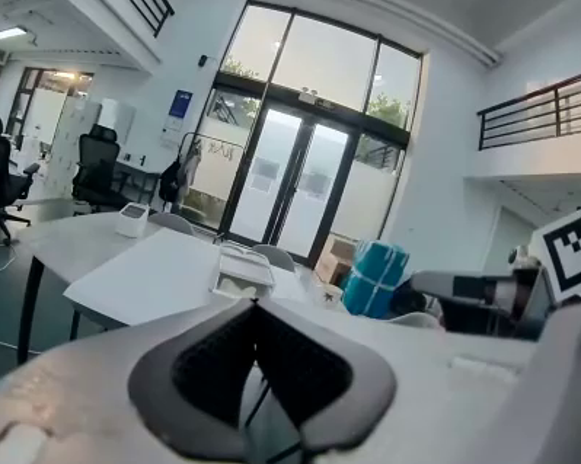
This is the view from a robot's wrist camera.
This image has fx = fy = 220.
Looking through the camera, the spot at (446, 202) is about 130 in away.
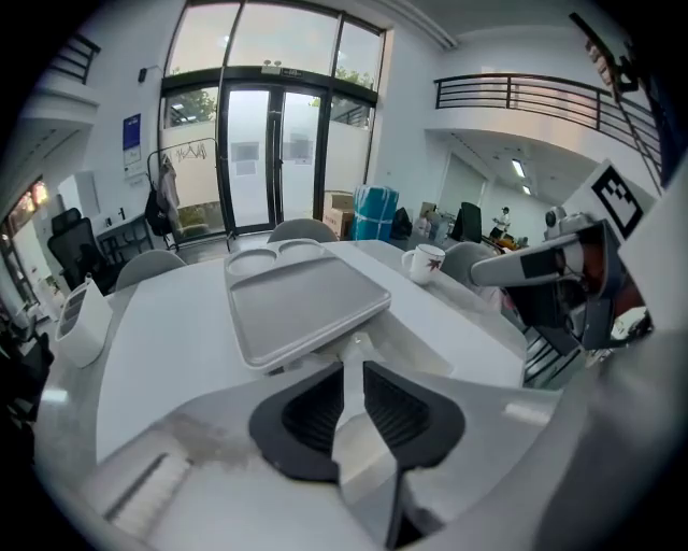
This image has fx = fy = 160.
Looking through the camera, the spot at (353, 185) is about 110 in away.
